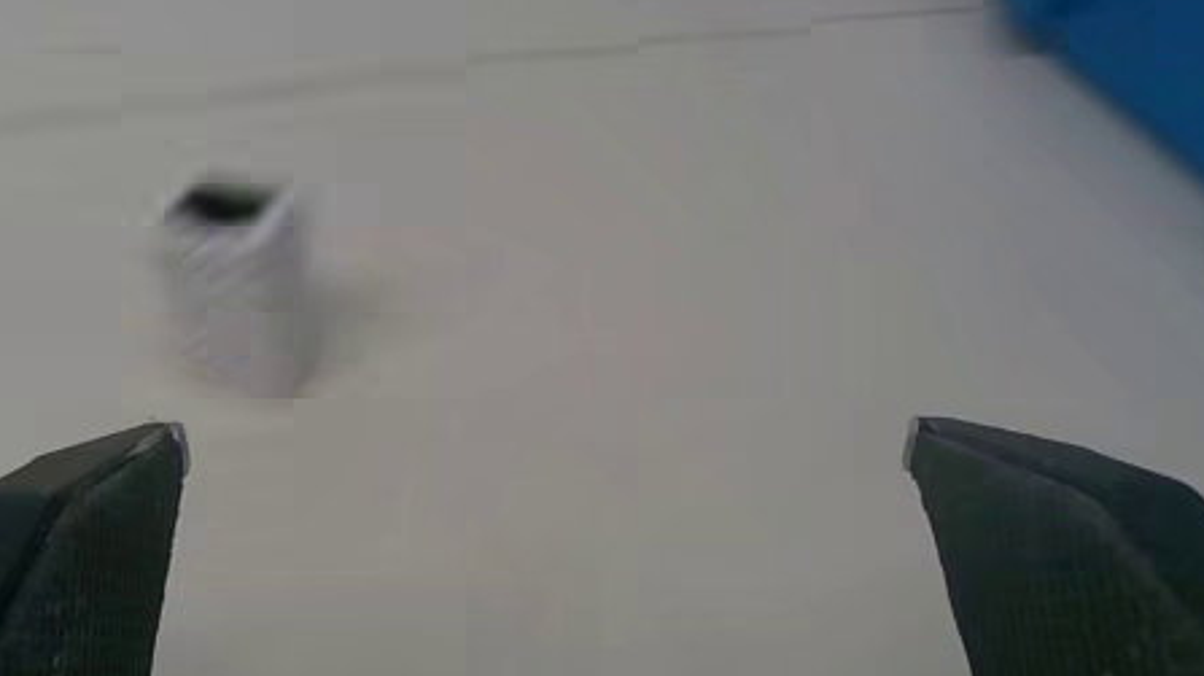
Looking at the picture, what's the actual width of the coupler? [meters]
=> The coupler: about 0.022 m.
Camera-to-coupler range? [meters]
=> Roughly 0.165 m from the viewpoint.
Please, the length of the coupler? [meters]
=> It measures roughly 0.037 m.
